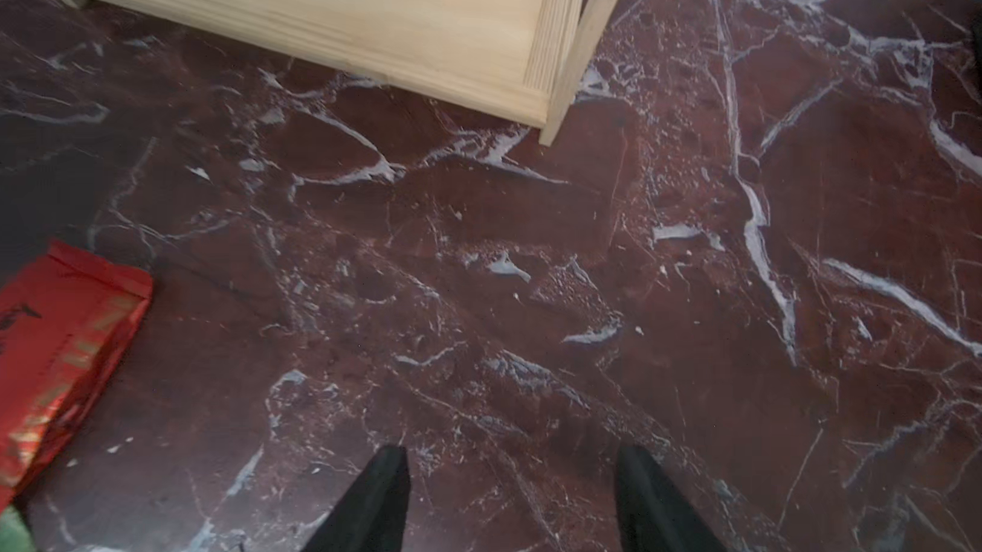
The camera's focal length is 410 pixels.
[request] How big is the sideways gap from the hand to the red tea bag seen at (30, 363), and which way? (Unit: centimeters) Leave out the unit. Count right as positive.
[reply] -20.8
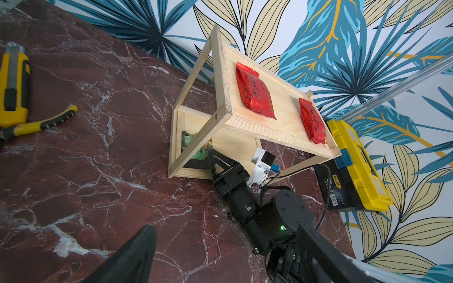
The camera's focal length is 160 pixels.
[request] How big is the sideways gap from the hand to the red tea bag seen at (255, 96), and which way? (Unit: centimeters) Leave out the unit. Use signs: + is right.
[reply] 4.5
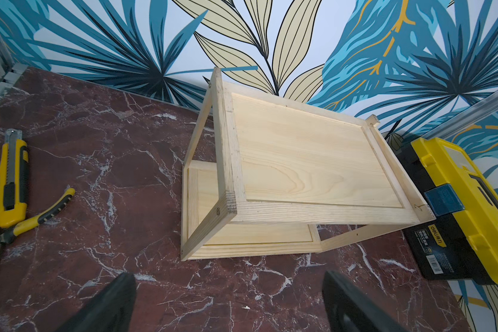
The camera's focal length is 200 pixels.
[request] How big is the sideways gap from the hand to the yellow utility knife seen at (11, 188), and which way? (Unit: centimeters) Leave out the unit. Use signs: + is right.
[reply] -31.7
